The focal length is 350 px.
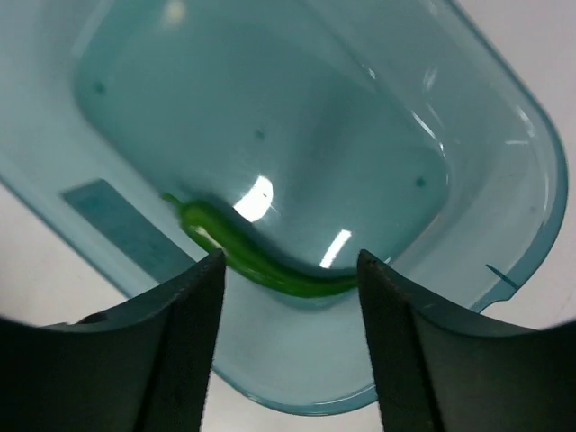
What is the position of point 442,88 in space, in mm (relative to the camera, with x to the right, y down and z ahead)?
(109, -94, 253)

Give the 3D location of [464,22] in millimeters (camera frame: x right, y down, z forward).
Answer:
(120, -136, 241)

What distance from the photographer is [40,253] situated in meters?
0.312

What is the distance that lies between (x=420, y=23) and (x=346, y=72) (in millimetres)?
59

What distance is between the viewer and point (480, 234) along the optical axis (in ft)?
0.833

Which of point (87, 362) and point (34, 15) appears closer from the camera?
point (87, 362)

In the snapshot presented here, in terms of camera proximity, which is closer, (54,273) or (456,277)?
(456,277)

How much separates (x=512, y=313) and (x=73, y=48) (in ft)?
1.350

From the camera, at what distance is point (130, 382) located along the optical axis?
64 mm

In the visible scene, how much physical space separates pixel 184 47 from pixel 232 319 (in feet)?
0.738

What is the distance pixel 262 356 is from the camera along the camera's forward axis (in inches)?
12.68

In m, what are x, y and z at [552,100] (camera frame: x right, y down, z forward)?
(0.185, -0.084, 0.248)

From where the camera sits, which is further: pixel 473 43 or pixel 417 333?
pixel 473 43

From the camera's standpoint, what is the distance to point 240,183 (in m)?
0.281

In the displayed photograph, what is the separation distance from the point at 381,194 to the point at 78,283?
0.278m

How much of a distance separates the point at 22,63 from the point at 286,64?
207 mm

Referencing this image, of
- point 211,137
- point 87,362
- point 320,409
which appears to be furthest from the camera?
point 211,137

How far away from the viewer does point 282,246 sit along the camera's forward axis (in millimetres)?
291

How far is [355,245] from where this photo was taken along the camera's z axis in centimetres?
28.5

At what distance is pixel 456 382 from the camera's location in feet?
0.203

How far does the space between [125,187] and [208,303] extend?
0.712 ft

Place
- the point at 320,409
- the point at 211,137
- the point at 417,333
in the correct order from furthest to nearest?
the point at 211,137 > the point at 320,409 > the point at 417,333

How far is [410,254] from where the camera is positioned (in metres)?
0.280
